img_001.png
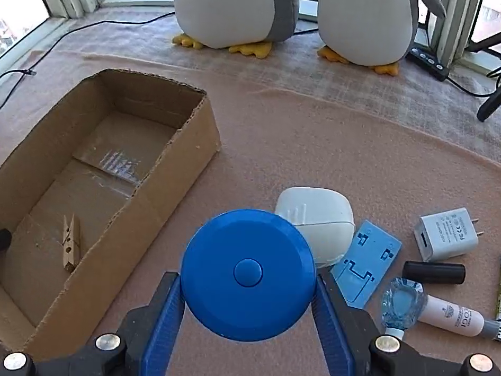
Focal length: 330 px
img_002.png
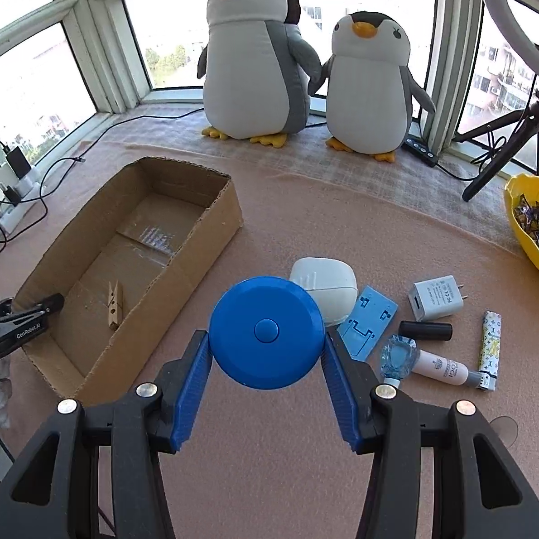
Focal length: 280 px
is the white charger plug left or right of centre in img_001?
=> Right.
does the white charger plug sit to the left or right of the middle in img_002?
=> Right.
